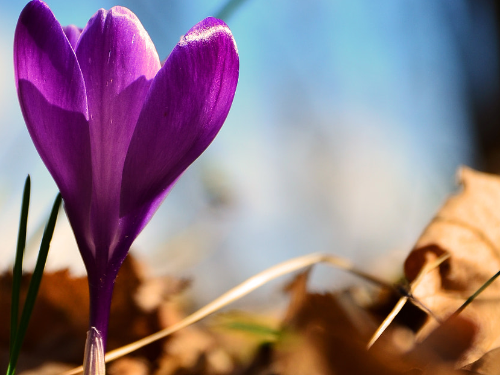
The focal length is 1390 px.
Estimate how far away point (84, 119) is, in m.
0.204
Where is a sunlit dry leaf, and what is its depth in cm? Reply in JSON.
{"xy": [488, 248], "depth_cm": 24.8}
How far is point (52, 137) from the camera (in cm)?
20.4
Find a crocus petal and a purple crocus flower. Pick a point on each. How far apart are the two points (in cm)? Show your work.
Crocus petal: pixel (113, 110), depth ≈ 20.5 cm
Purple crocus flower: pixel (117, 127), depth ≈ 20.6 cm
Offset across the image ≈ 0.3 cm
Depth offset = 20.6 - 20.5 = 0.1 cm
Straight-line distance = √(offset across the image² + depth offset²) = √(0.3² + 0.1²) = 0.3 cm
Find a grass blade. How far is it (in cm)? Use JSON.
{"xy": [220, 306], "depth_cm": 23.7}
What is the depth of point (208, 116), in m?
0.204
